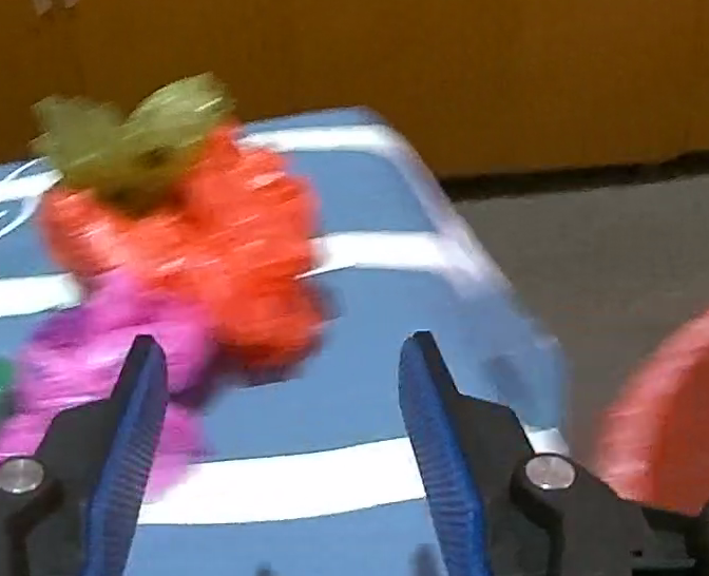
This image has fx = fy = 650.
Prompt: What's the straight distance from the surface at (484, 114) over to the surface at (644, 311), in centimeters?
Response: 44.2 cm.

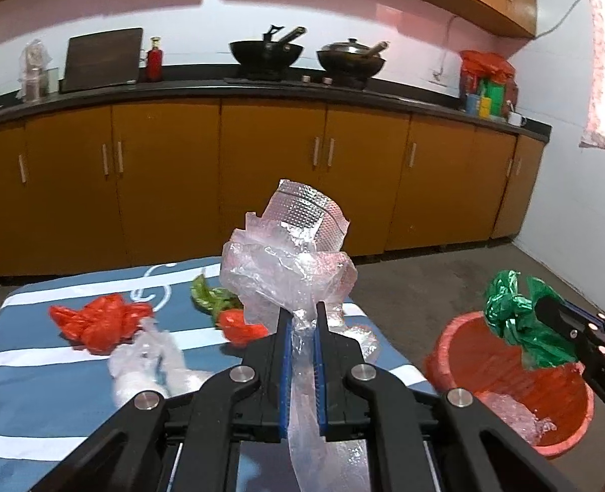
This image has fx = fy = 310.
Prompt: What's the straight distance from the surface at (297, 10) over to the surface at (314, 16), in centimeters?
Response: 9.6 cm.

